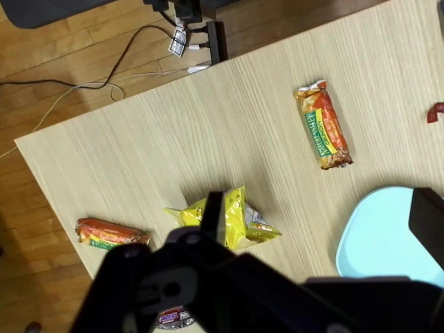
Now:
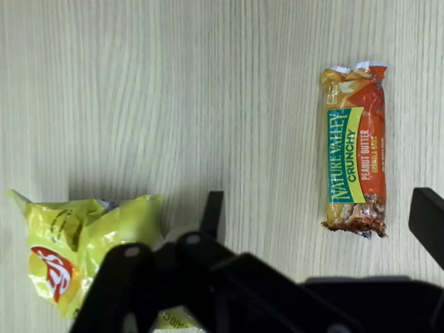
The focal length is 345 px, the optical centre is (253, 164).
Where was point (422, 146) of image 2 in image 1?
[357, 111]
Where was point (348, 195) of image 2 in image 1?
[328, 151]
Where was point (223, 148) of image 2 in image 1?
[257, 146]
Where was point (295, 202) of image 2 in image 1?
[304, 160]
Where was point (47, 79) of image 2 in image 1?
[147, 144]
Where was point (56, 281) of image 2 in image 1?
hidden
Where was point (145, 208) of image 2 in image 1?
[239, 193]
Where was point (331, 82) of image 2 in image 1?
[301, 98]
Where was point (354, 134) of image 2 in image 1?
[321, 122]
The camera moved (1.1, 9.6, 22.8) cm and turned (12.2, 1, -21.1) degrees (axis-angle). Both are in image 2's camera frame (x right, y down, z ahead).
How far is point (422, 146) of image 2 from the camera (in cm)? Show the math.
Same point in image 1: (357, 111)
Lens distortion: small
Without the rotation = (357, 111) rotated by (-12.2, -1, 21.1) degrees = (349, 223)
Parallax in y = 223 − 146 = 77 px
Pixels from centre = 223 − 164 = 59 px
Depth = (focal length × move down − pixels from centre × move ahead) ÷ parallax = (345 × 9.6 − 59 × 22.8) ÷ 77 = (3312 − 1345.2) ÷ 77 = 1966.8 ÷ 77 = 25.5 cm
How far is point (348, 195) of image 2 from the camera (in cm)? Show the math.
Same point in image 1: (328, 151)
Lens distortion: small
Without the rotation = (328, 151) rotated by (-12.2, -1, 21.1) degrees = (310, 251)
Parallax in y = 251 − 195 = 56 px
Pixels from centre = 251 − 164 = 87 px
Depth = (focal length × move down − pixels from centre × move ahead) ÷ parallax = (345 × 9.6 − 87 × 22.8) ÷ 56 = (3312 − 1983.6) ÷ 56 = 1328.4 ÷ 56 = 23.7 cm
